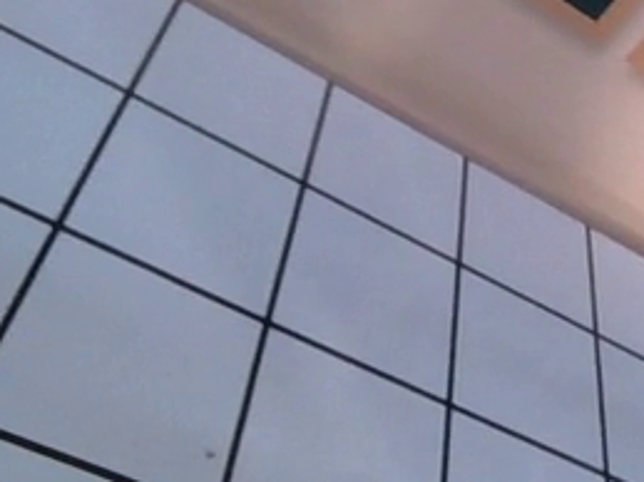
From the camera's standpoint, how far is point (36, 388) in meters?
0.39

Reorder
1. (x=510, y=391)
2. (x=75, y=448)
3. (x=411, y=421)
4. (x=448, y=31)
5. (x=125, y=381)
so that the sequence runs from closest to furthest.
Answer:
(x=75, y=448)
(x=125, y=381)
(x=411, y=421)
(x=510, y=391)
(x=448, y=31)

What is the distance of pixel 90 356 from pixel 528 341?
246 millimetres

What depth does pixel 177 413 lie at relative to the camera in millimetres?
410

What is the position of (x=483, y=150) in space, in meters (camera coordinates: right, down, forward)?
(0.109, -0.061, 0.653)

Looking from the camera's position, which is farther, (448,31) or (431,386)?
(448,31)

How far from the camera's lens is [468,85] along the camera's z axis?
2.046ft

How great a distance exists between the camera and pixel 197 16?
579 millimetres

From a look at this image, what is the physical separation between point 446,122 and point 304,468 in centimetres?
29.8

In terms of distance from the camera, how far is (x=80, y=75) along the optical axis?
19.84 inches

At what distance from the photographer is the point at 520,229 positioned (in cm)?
60.9

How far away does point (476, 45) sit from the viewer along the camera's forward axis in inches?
23.81

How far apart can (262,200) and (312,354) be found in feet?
0.30

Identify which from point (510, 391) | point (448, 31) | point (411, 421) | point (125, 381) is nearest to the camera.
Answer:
point (125, 381)

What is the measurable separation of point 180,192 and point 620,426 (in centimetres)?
27.0

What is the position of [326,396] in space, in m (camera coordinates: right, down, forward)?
(0.004, 0.070, 0.452)

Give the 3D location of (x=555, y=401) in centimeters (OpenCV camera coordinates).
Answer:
(12.7, 8.7, 52.5)

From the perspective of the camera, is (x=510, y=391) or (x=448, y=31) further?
(x=448, y=31)

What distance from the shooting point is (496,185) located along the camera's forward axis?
62.6 cm

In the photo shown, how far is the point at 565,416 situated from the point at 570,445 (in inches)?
0.71

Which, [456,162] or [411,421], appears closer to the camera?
[411,421]

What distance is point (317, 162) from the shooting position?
0.55 m
